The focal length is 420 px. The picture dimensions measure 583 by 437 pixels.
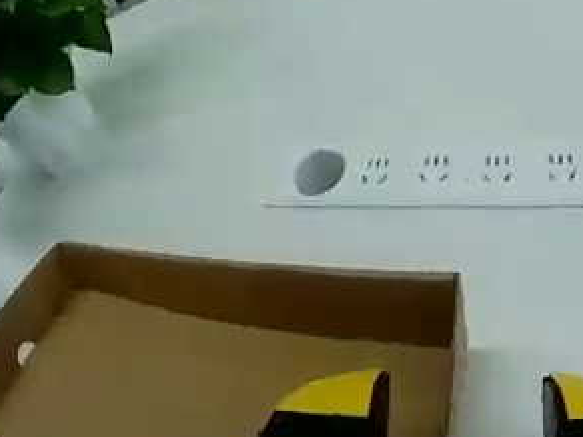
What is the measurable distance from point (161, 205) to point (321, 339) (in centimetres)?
24.2

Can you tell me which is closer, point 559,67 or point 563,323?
point 563,323

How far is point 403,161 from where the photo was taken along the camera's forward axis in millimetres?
284

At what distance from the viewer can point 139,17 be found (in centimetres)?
89.3

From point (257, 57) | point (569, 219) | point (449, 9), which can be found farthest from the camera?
point (257, 57)

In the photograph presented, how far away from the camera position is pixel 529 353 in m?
0.177

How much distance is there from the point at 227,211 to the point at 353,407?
258mm

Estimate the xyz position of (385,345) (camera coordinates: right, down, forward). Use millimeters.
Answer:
(39, 57, 181)

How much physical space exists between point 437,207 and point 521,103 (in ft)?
0.357

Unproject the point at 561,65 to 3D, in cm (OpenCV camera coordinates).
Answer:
(20.8, -12.5, 26.9)

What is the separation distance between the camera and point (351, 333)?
0.186m

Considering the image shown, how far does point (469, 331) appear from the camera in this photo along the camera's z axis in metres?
0.200

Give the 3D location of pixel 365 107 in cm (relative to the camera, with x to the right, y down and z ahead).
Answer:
(5.8, -9.1, 33.4)

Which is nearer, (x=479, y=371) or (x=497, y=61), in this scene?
(x=479, y=371)

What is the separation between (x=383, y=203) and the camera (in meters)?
0.271

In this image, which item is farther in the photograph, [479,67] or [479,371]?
[479,67]

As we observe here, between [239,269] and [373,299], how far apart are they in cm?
6.4

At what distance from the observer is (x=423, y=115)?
0.987 ft

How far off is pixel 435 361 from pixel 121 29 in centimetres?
101.7

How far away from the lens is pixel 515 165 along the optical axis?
0.240 meters

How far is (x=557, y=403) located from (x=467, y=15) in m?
0.389

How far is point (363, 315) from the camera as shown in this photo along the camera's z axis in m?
0.179

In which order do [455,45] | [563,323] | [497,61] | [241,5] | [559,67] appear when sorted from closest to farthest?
[563,323]
[559,67]
[497,61]
[455,45]
[241,5]
